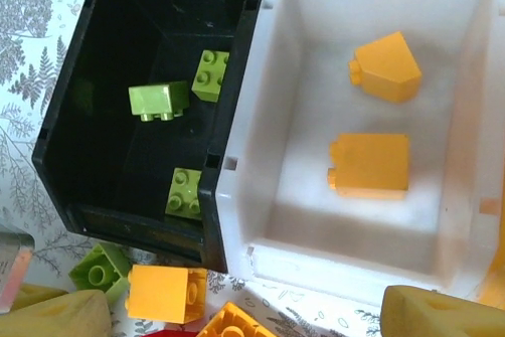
Q1. Claim one: the lime green lego at (x=162, y=101) is longer than the black container at (x=153, y=11). Claim two: the lime green lego at (x=162, y=101) is shorter than the black container at (x=153, y=11). Which one can be accepted, claim one or claim two? Return JSON.
A1. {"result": "claim two"}

Q2. If a lid made to fit the orange-yellow brick at (x=167, y=293) were put over the black container at (x=153, y=11), would it be too small? Return JSON.
A2. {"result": "yes"}

